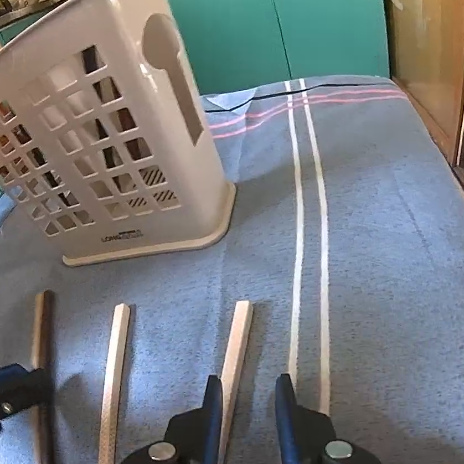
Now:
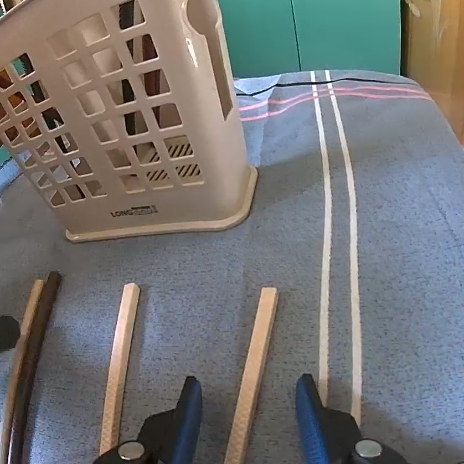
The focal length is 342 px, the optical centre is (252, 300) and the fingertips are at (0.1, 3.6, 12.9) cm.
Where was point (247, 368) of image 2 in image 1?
[224, 377]
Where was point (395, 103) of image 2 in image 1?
[367, 106]
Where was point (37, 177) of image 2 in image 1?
[30, 210]
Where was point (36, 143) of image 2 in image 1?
[26, 179]
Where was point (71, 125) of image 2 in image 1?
[55, 163]
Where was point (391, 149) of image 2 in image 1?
[362, 154]
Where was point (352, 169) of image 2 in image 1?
[323, 178]
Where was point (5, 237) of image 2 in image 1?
[7, 265]
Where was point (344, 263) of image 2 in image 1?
[315, 272]
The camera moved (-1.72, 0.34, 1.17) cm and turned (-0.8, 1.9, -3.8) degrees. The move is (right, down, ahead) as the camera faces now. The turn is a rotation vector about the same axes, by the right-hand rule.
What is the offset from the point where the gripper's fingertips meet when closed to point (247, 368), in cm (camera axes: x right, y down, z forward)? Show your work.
Match in image 1: (224, 377)
Lens distortion: small
Corrected for the turn = (224, 377) rotated by (0.8, -1.9, 3.8) degrees = (208, 370)
Parallax in x = 208 - 247 = -39 px
Pixels from centre = 208 - 252 = -44 px
Depth = (focal length · move right - pixels from centre · move ahead) / parallax = (342 · (-1.72) - (-44) · 1.17) / (-39) = (-588.24 - (-51.48)) / (-39) = -536.76 / (-39) = 13.8 cm
Right of the camera = (x - centre x) · depth / focal length = (247 - 252) · 13.8 / 342 = -0.2 cm
Down from the camera = (y - centre y) · depth / focal length = (368 - 300) · 13.8 / 342 = 2.7 cm
From the fingertips = (right, down, depth) - fingertips = (-0.2, 2.7, 13.8) - (0.1, 3.6, 12.9) = (-0.3, -0.9, 0.9) cm
Between the fingers? maybe
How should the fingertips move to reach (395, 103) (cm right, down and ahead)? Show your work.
Match in image 1: (367, 106)
Lens distortion: too large to triangulate
Depth ≈ 21.9 cm
Right of the camera ≈ 11.2 cm
Down from the camera ≈ -15.5 cm
From the fingertips = (right, down, depth) - fingertips = (11.2, -15.5, 21.9) - (0.1, 3.6, 12.9) = (11.1, -19.1, 9.0) cm
Between the fingers? no
